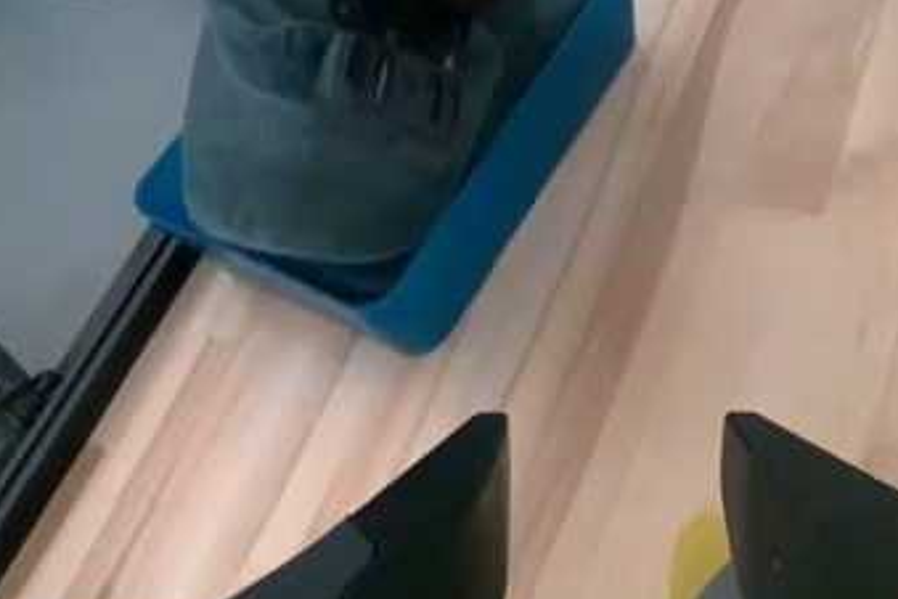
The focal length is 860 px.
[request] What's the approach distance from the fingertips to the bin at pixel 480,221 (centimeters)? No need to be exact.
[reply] 32
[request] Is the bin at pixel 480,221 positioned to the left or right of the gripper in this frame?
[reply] left
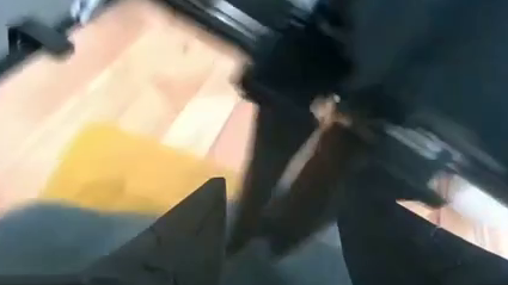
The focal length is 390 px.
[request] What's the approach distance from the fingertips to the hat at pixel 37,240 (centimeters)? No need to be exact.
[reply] 14
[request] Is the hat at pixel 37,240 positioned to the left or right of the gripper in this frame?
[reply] left
